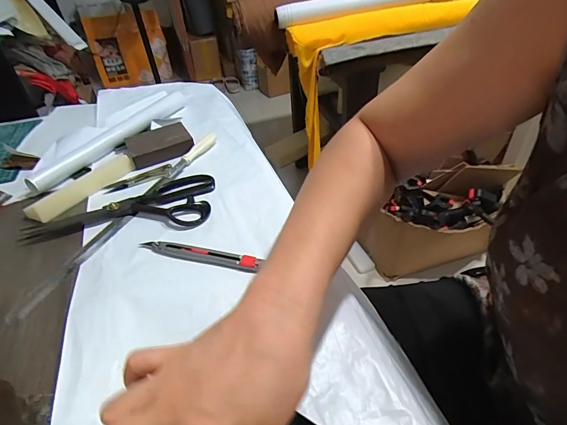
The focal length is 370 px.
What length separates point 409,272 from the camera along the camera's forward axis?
49.09 inches

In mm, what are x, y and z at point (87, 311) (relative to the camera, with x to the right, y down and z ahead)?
(-191, 97, 357)

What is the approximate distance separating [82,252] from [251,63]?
7.275 ft

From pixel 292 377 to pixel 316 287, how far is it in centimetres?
5.9

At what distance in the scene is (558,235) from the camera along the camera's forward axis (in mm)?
206

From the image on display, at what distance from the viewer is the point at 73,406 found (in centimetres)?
29.4

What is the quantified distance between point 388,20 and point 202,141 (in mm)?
622

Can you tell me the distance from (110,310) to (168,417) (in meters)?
0.183

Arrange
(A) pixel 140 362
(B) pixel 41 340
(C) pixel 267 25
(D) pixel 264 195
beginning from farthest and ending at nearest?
(C) pixel 267 25, (D) pixel 264 195, (B) pixel 41 340, (A) pixel 140 362

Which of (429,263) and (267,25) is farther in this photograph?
(429,263)

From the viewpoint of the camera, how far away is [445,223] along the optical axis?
43.40 inches

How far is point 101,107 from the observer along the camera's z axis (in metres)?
0.707

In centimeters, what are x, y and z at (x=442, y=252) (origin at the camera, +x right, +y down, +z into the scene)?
(51.6, 13.1, 118.6)

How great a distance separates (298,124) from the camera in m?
1.568

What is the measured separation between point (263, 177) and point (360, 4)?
0.632 m

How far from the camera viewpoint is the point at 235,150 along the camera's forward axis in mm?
595

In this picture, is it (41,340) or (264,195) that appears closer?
(41,340)

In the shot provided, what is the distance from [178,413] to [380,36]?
947mm

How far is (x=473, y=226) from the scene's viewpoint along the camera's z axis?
1.098m

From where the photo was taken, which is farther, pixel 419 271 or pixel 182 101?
pixel 419 271

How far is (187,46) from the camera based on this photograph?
8.361 feet

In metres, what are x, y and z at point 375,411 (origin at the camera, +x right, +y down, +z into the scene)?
(0.072, 0.157, 0.289)

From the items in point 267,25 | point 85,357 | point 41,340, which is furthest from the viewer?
point 267,25
